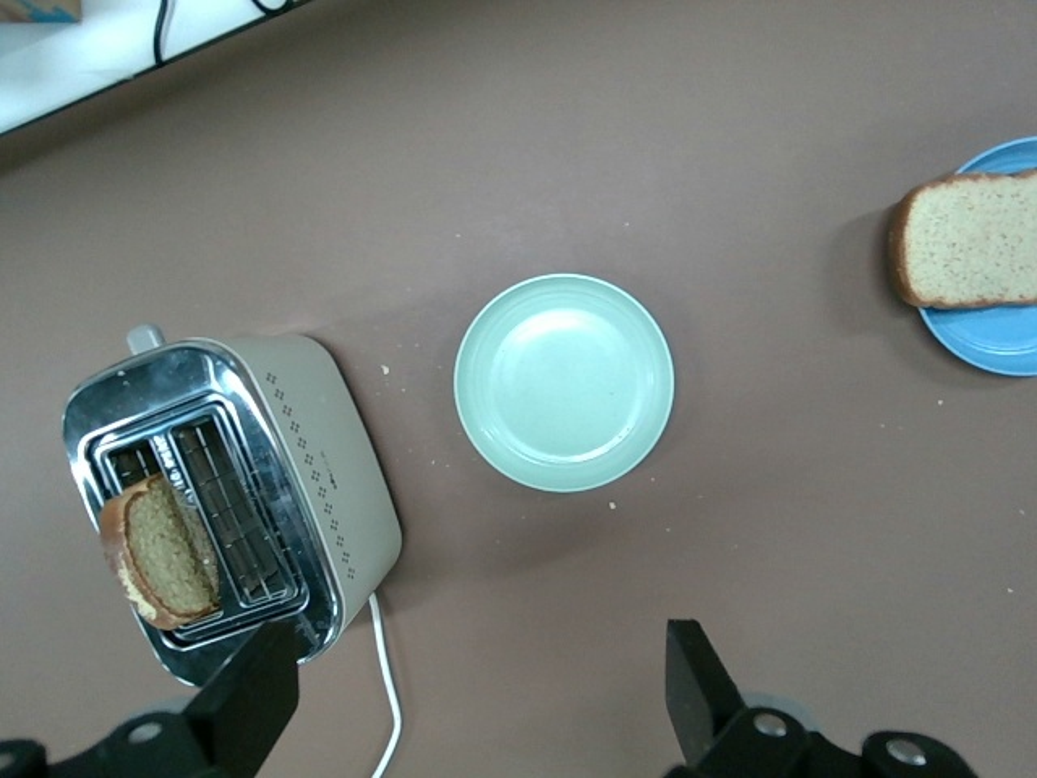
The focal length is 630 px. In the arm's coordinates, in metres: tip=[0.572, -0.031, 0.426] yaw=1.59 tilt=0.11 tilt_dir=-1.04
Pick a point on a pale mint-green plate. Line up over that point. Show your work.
Pale mint-green plate: pixel (563, 373)
Spot straight below the gripper: (557, 395)
Offset right in the image ≈ 0.005 m
Offset up in the image ≈ 0.021 m
Image right, in the arm's axes = (cos(yaw), sin(yaw)) = (cos(1.59), sin(1.59)) = (-0.019, 1.000)
Image up, in the arm's axes = (-sin(yaw), cos(yaw)) = (-1.000, -0.019)
Move = offset right × image right + offset up × image up = 0.005 × (-0.019, 1.000) + 0.021 × (-1.000, -0.019) = (-0.021, 0.005) m
Target = tip + move = (0.572, -0.031) + (-0.021, 0.005) = (0.551, -0.026) m
Length of the move = √((-0.021)² + 0.005²) = 0.022 m
Lined up to begin with (within 0.02 m)? 0.022 ≥ 0.02, so no
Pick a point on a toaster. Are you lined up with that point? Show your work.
Toaster: pixel (250, 425)
Spot straight below the gripper: (557, 395)
Offset right in the image ≈ -0.205 m
Offset up in the image ≈ 0.008 m (measured parallel to the ground, though from here the point appears below the landing spot)
Image right, in the arm's axes = (cos(yaw), sin(yaw)) = (cos(1.59), sin(1.59)) = (-0.019, 1.000)
Image up, in the arm's axes = (-sin(yaw), cos(yaw)) = (-1.000, -0.019)
Move = offset right × image right + offset up × image up = -0.205 × (-0.019, 1.000) + 0.008 × (-1.000, -0.019) = (-0.004, -0.205) m
Target = tip + move = (0.572, -0.031) + (-0.004, -0.205) = (0.568, -0.236) m
Length of the move = √((-0.004)² + (-0.205)²) = 0.205 m
Lined up (within 0.02 m)? 0.205 ≥ 0.02, so no
